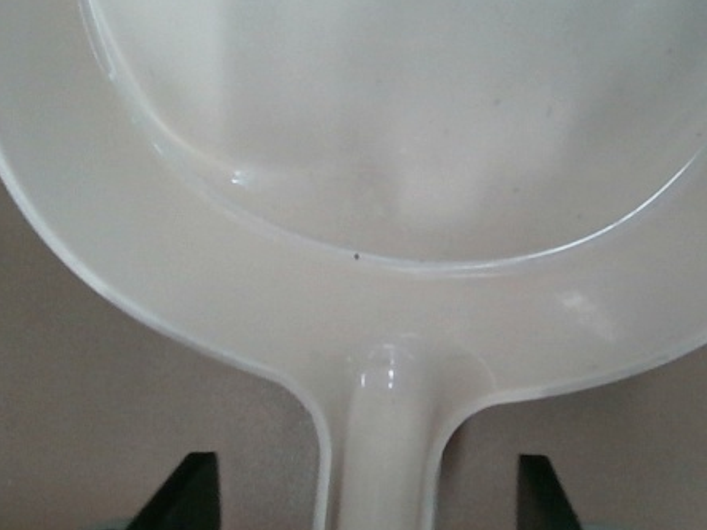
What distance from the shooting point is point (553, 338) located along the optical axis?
0.167 m

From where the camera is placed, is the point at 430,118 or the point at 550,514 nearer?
the point at 550,514

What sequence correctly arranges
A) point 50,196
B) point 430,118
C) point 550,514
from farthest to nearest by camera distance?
point 430,118 > point 50,196 > point 550,514

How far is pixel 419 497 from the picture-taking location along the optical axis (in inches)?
6.69

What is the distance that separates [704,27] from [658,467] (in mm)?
149

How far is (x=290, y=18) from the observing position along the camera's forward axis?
0.180 m

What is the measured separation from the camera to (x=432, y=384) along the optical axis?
0.173 m

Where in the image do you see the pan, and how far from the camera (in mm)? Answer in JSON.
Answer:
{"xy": [433, 70], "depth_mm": 180}

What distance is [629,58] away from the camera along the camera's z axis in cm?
17.2

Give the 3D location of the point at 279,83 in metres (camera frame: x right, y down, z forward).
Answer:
(-0.022, -0.054, 0.187)

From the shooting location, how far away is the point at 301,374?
0.171 metres

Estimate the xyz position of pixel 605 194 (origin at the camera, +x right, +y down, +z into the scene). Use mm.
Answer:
(77, -21, 182)

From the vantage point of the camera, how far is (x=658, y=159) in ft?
0.581

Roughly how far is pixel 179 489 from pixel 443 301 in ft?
0.299

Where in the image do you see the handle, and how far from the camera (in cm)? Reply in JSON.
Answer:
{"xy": [378, 516], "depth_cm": 16.3}

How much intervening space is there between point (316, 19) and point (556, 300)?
0.352ft

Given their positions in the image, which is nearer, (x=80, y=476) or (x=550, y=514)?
(x=550, y=514)

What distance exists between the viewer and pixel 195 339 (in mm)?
167

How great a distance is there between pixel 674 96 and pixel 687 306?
0.065m
